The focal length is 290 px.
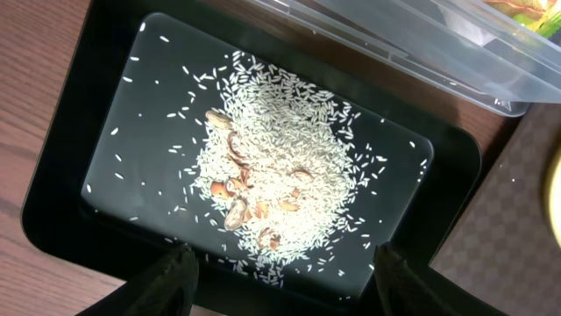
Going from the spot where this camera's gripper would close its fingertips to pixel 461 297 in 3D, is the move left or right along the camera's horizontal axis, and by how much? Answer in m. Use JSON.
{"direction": "right", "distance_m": 0.039}

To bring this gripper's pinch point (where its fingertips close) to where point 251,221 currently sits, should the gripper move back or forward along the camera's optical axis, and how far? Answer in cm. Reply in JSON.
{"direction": "forward", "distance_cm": 13.3}

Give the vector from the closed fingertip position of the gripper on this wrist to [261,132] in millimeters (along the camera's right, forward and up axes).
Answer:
(-15, 121, 53)

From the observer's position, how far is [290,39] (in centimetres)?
21.0

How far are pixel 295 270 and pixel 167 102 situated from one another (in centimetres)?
17.0

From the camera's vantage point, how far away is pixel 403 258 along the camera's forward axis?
7.9 centimetres

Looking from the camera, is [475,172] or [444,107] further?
[444,107]

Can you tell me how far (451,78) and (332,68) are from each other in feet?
0.328

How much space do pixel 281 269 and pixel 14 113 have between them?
0.236m

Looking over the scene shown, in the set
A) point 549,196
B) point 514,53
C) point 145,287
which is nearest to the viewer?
point 145,287

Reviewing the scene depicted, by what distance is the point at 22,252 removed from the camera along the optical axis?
0.225m

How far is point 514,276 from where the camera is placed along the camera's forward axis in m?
0.257

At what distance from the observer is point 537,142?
0.777ft

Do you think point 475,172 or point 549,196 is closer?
point 475,172

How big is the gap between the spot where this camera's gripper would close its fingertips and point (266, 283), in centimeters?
16.3

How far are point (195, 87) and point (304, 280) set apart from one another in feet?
0.593

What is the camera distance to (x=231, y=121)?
0.700ft

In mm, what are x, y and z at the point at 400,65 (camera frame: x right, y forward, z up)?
(91, 219, 72)

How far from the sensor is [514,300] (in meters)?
0.262

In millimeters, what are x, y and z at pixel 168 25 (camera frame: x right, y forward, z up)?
(-81, 201, 94)

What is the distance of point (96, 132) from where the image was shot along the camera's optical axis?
207 millimetres

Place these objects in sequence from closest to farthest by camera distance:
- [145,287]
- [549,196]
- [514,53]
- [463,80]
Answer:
[145,287], [514,53], [463,80], [549,196]

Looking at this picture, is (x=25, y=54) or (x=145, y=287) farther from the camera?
(x=25, y=54)

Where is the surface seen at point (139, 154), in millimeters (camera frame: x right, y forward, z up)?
(-109, 215, 3)

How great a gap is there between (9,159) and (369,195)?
0.279m

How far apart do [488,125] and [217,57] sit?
22.4 cm

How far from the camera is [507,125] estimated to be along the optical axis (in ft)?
0.769
